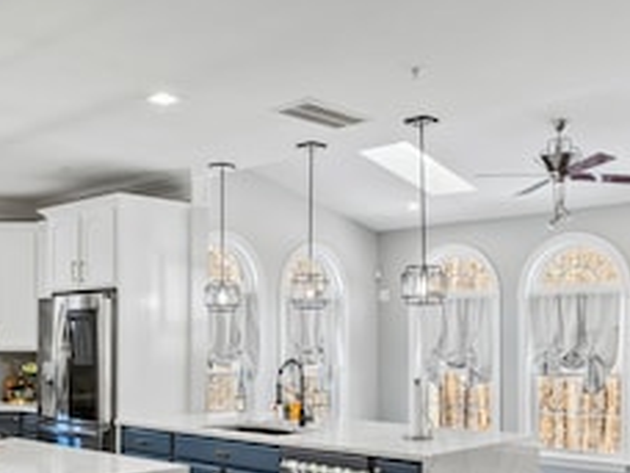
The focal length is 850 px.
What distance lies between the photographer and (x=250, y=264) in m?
8.18

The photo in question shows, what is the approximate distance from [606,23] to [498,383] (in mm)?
5495

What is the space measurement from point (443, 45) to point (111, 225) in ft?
10.4

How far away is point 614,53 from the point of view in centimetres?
394

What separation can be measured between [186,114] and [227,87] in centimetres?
57

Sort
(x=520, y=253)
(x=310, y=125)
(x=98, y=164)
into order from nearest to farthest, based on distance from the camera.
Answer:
(x=310, y=125) < (x=98, y=164) < (x=520, y=253)

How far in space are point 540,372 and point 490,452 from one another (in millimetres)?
4090

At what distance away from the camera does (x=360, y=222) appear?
370 inches

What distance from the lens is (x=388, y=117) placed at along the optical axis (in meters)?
4.93

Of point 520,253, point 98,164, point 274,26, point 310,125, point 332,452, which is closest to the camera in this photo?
point 274,26

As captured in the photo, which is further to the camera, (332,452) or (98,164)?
(98,164)

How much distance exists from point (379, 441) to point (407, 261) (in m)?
4.89

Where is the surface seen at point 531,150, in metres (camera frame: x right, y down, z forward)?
(1.66, -0.63, 6.89)

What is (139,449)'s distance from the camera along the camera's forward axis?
565cm

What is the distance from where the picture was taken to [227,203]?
8.00 metres

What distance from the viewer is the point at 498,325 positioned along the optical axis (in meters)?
8.63

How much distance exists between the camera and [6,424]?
22.0 feet

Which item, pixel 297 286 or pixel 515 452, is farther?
pixel 297 286

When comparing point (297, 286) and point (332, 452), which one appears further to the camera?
point (297, 286)

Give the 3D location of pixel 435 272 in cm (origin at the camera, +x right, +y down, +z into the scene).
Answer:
(68, 23, 504)

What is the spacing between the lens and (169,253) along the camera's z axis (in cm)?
635

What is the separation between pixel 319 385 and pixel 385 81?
5.07 metres

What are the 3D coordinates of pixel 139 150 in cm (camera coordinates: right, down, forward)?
(-118, -55, 571)
